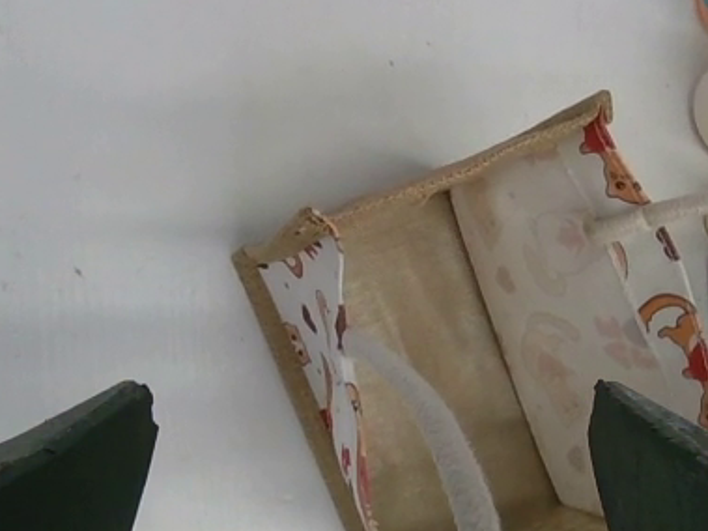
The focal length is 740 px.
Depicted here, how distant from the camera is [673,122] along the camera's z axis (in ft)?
1.58

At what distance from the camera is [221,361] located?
390 millimetres

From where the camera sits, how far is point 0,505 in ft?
0.29

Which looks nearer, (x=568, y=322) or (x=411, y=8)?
(x=568, y=322)

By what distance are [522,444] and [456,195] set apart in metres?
0.15

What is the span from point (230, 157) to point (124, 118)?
0.06 meters

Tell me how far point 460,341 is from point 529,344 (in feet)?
0.14

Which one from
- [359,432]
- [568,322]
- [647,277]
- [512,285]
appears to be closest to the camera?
[359,432]

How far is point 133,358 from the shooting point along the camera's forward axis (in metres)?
0.38

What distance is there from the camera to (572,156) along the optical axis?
0.31 meters

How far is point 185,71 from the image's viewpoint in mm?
397

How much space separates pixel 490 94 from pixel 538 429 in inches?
7.93

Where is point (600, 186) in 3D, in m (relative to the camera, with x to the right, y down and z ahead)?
(0.104, -0.033, 0.308)

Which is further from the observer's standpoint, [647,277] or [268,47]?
[268,47]

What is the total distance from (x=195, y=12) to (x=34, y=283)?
6.53 inches

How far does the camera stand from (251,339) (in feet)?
1.30

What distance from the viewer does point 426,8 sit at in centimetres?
44.0

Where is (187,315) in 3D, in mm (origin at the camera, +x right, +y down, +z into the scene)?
(-87, 26, 387)

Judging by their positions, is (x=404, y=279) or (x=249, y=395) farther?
(x=404, y=279)

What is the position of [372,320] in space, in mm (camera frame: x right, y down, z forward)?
(11, 31, 412)

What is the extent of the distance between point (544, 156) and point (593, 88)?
0.556 ft

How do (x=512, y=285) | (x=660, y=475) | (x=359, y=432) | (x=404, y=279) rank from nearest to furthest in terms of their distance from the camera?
(x=660, y=475) → (x=359, y=432) → (x=512, y=285) → (x=404, y=279)

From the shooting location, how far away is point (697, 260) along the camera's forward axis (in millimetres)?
480
